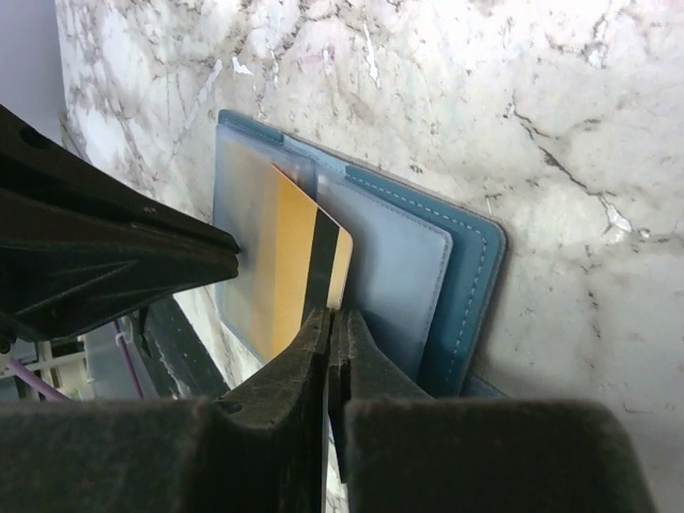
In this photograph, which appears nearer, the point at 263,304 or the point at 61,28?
the point at 263,304

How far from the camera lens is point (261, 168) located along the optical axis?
18.4 centimetres

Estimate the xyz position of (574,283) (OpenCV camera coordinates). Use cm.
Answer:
(4.8, 0.6, 9.4)

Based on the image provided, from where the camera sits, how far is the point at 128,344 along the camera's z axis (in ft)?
1.640

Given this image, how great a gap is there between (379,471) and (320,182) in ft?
0.438

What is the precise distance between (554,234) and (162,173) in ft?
0.903

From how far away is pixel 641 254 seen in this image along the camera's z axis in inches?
3.26

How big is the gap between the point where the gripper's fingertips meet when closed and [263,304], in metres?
0.056

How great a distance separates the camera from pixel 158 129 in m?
0.302

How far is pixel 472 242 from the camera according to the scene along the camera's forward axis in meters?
0.110

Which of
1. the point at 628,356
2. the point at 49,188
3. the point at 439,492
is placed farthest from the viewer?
the point at 49,188

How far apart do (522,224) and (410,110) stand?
0.044 meters

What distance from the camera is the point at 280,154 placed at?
0.174 meters

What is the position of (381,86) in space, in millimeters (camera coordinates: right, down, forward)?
(11, -48, 131)

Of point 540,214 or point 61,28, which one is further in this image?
point 61,28

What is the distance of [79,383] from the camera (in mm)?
2337

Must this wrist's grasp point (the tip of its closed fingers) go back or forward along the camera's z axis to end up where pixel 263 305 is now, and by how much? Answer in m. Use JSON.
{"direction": "forward", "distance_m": 0.047}

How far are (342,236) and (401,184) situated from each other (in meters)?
0.026

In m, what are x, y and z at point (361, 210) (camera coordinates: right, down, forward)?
(0.006, -0.014, 0.141)

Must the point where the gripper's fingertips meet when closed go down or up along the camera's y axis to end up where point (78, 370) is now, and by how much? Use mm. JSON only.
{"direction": "down", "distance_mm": 559}

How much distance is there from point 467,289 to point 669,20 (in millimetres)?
65

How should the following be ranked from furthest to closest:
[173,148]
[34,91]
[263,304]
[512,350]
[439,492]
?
[34,91] > [173,148] > [263,304] > [512,350] > [439,492]

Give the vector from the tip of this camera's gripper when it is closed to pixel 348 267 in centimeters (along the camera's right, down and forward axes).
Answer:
(0.4, -1.6, 0.1)

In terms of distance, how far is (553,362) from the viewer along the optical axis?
3.98 inches

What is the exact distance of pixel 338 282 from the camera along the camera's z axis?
148 millimetres

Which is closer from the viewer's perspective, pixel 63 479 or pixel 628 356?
pixel 63 479

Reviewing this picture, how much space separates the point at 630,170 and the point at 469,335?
5.2 centimetres
